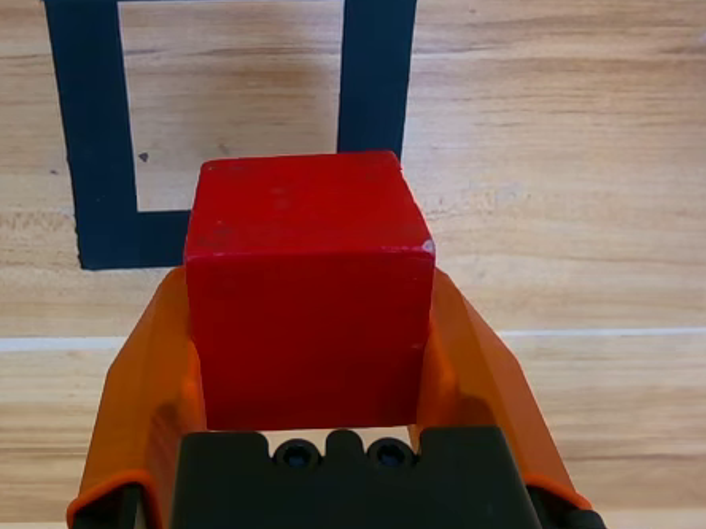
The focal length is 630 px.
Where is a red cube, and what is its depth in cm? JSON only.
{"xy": [312, 247], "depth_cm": 10.0}
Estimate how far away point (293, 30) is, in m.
0.175
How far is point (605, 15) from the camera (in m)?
0.174
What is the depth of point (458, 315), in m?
0.114
